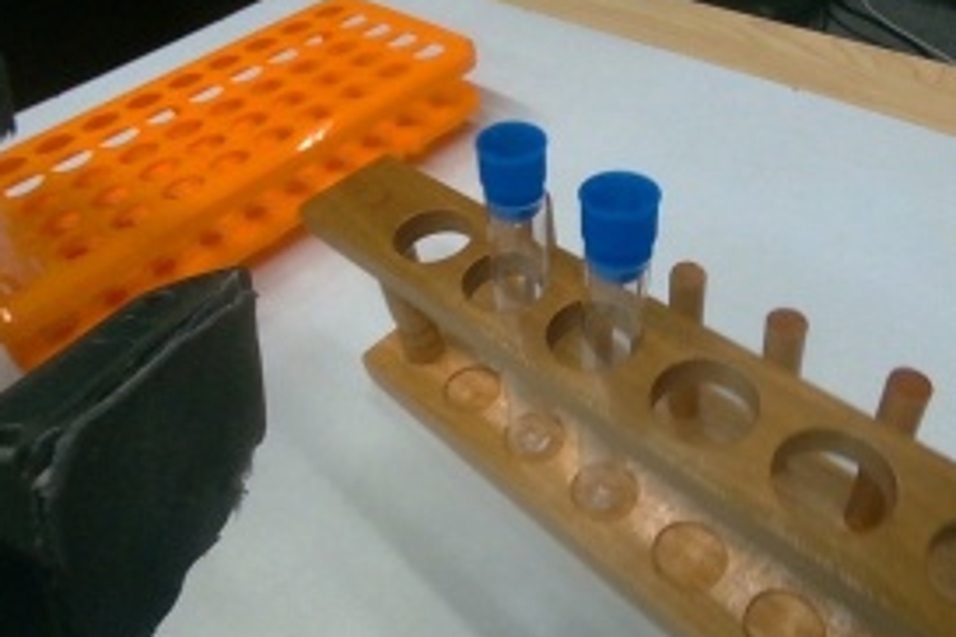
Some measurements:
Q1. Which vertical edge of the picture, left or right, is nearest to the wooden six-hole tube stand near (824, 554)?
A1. right

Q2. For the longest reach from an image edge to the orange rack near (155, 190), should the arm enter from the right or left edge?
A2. right

